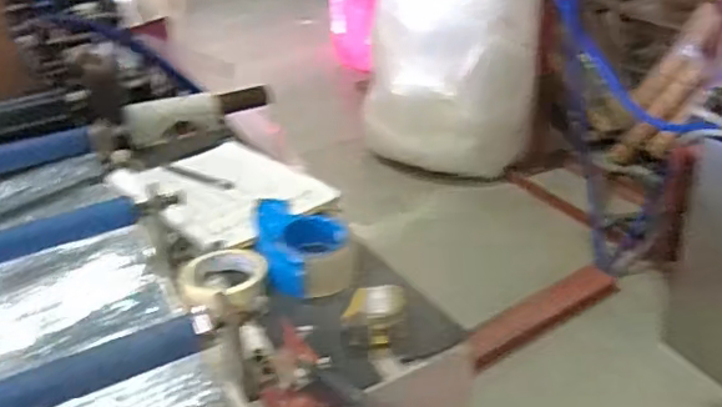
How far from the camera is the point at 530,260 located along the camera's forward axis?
87.56 inches

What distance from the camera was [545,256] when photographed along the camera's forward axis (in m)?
2.22

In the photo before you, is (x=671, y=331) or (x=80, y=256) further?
(x=671, y=331)

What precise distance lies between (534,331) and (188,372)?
129.6cm

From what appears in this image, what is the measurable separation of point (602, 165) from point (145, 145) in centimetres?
192.5

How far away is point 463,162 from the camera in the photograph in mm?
2614

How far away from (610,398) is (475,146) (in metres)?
1.20

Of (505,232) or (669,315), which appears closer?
(669,315)

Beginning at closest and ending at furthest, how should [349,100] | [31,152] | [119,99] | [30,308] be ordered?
[30,308], [31,152], [119,99], [349,100]

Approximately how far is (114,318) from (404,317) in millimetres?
321

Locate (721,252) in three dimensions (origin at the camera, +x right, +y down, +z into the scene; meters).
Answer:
(0.844, 0.115, 1.620)

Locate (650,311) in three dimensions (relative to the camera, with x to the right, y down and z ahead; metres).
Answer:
(0.785, 0.293, 1.876)

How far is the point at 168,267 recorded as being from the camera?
0.89 metres

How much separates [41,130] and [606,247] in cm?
169.2

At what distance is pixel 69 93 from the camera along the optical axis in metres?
1.15

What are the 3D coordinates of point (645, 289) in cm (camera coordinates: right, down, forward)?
(80.5, 24.2, 195.9)

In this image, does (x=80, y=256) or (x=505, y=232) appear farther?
(x=505, y=232)

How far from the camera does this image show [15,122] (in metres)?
1.11

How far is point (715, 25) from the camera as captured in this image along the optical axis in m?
2.28

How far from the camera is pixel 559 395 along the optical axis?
1.57 meters

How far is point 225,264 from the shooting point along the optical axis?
2.683ft

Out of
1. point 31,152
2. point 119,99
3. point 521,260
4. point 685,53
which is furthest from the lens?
point 685,53

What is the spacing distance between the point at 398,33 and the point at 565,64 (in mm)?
662
